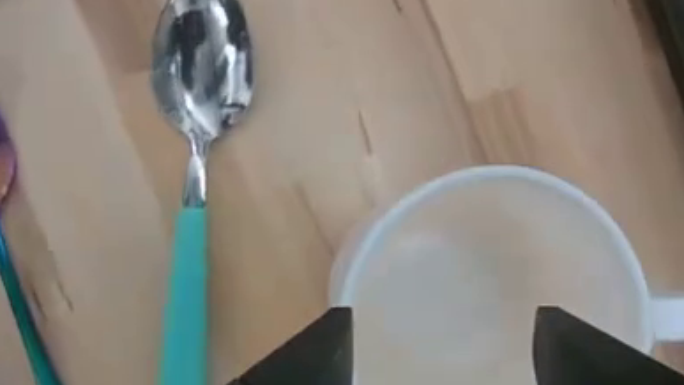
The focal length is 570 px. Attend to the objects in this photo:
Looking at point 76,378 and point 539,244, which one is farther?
point 76,378

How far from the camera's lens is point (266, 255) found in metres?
0.238

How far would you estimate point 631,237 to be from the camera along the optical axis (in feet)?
0.825

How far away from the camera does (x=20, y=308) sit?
0.228 m

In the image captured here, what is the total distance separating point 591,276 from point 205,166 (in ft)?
0.501

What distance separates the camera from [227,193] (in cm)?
23.8

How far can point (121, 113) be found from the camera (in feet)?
0.777

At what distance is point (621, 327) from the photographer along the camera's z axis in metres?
0.156

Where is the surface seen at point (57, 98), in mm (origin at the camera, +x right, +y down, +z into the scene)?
(-111, -37, 235)

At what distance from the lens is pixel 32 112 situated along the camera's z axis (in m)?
0.234

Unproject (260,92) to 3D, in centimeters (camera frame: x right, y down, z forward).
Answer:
(-3.3, -4.1, 24.1)

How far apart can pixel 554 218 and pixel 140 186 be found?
0.160 metres

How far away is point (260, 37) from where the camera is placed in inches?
9.54

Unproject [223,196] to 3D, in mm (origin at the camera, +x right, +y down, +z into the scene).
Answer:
(-47, 2, 238)

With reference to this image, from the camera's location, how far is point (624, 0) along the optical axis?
255mm

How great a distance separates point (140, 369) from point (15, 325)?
0.163 feet

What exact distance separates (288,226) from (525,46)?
0.427ft

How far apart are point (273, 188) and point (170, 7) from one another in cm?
8.0

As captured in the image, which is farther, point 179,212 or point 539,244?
point 179,212

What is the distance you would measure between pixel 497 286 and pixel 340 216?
0.081 metres

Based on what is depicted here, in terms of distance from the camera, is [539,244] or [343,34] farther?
[343,34]
